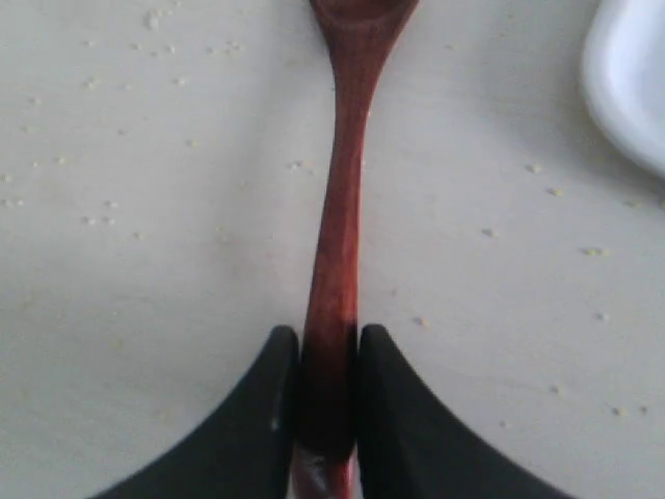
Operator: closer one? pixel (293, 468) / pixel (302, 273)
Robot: Pixel (293, 468)
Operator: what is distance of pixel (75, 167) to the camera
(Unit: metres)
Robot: 0.153 meters
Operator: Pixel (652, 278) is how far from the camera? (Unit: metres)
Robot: 0.135 meters
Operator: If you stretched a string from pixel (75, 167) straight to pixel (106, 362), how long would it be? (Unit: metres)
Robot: 0.058 meters
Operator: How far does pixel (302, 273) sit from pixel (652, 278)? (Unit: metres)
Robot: 0.091 meters
